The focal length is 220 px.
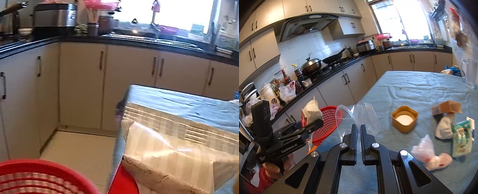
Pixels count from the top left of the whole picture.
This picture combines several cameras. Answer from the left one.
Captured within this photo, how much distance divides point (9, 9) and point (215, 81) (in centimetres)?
141.0

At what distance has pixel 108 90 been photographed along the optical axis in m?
1.65

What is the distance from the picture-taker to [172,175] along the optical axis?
0.08 metres

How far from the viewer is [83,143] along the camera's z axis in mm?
1664

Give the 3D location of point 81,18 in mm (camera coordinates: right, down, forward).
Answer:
(-342, -706, 1833)

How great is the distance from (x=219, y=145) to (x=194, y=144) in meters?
0.01

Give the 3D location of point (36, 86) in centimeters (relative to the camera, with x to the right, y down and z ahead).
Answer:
(-51.1, -7.9, 128.5)

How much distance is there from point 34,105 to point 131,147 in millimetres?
1311

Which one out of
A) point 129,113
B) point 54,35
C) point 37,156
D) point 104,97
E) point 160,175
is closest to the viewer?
point 160,175

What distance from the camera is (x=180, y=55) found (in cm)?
151.4

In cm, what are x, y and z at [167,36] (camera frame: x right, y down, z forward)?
(42.5, -56.4, 191.8)

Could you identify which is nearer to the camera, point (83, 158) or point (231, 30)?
point (83, 158)

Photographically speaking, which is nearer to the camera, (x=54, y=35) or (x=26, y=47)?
(x=26, y=47)

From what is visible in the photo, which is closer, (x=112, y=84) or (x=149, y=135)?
(x=149, y=135)

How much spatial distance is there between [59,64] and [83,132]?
59.2 centimetres

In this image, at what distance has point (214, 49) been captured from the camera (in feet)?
6.15

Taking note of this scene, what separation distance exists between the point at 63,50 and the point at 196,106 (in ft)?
4.12

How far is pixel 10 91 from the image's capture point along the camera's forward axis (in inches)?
38.97

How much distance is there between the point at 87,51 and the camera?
157.1 cm

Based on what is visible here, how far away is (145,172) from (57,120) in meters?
1.73

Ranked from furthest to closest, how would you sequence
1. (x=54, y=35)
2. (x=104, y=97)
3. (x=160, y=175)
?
(x=104, y=97)
(x=54, y=35)
(x=160, y=175)

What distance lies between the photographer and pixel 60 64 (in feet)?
5.31

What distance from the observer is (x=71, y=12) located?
1568mm
